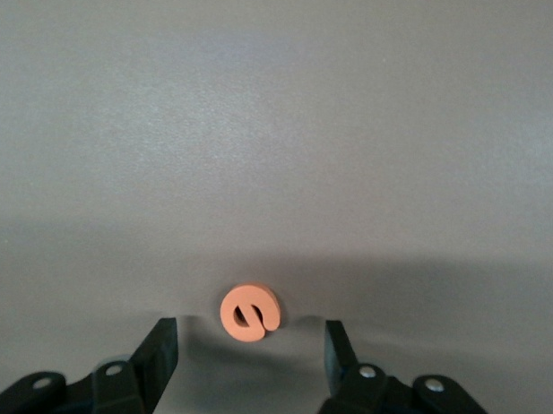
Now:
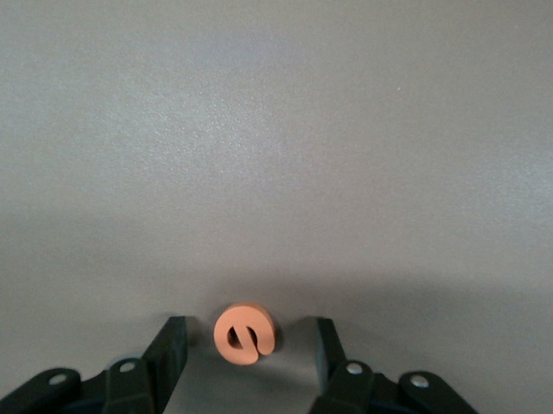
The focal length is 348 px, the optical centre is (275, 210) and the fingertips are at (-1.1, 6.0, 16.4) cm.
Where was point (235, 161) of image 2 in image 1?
[227, 146]
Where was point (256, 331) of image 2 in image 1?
[261, 308]
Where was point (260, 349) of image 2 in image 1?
[266, 325]
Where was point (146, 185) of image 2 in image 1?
[143, 175]
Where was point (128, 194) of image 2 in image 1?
[127, 186]
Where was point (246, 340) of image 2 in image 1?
[251, 318]
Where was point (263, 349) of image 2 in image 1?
[268, 326]
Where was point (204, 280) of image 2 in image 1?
[207, 264]
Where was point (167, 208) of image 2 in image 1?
[165, 197]
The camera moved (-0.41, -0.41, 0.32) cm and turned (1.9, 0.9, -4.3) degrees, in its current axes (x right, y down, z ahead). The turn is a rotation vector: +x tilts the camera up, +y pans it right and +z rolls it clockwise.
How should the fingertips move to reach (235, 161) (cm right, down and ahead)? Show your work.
In image 1: (227, 146)
Lens distortion: small
With the camera's turn undone = (227, 146) rotated by (-1.9, -0.9, 4.3) degrees = (226, 154)
Shift in x = 226 - 235 = -9 px, too small to triangulate
Depth ~ 16.0 cm
Right of the camera = (x - centre x) * depth / focal length = (235 - 275) * 16.0 / 348 = -1.8 cm
Down from the camera = (y - centre y) * depth / focal length = (161 - 210) * 16.0 / 348 = -2.3 cm
Offset = (right, down, depth) - fingertips = (-1.8, -2.3, 16.0) - (-1.1, 6.0, 16.4) = (-0.7, -8.3, -0.4) cm
If I closed now, would that point be between the fingertips? no
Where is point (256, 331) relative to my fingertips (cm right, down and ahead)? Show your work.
In image 1: (261, 308)
Lens distortion: small
With the camera's turn undone = (261, 308) rotated by (-1.9, -0.9, 4.3) degrees = (248, 319)
Shift in y = 319 - 331 = -12 px
Pixels from centre = 319 - 210 = 109 px
Depth = (focal length * move down - pixels from centre * move ahead) / shift = (348 * (-0.41) - 109 * 0.32) / (-12) = (-142.68 - 34.88) / (-12) = -177.56 / (-12) = 14.8 cm
Right of the camera = (x - centre x) * depth / focal length = (256 - 275) * 14.8 / 348 = -0.8 cm
Down from the camera = (y - centre y) * depth / focal length = (331 - 210) * 14.8 / 348 = 5.1 cm
Offset = (right, down, depth) - fingertips = (-0.8, 5.1, 14.8) - (-1.1, 6.0, 16.4) = (0.3, -0.9, -1.6) cm
If I closed now, would that point be between the fingertips? yes
